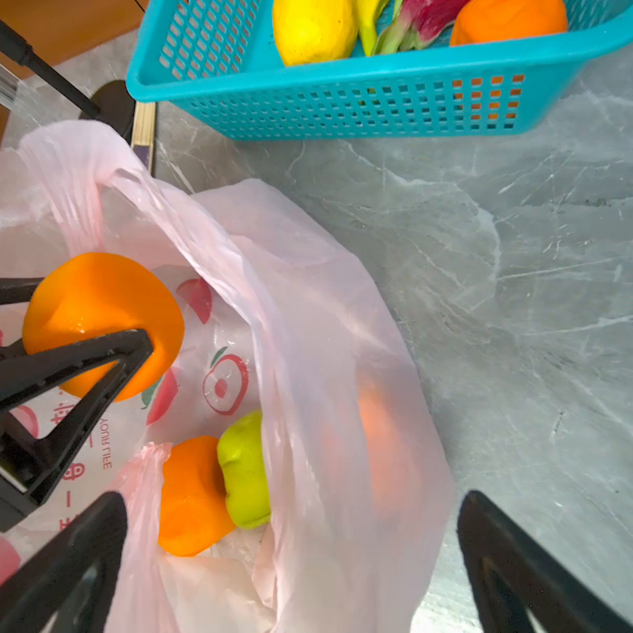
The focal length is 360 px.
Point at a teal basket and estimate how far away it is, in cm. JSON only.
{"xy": [205, 62], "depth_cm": 35.2}
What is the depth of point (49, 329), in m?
0.164
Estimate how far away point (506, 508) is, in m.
0.218
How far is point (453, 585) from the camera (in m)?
0.220
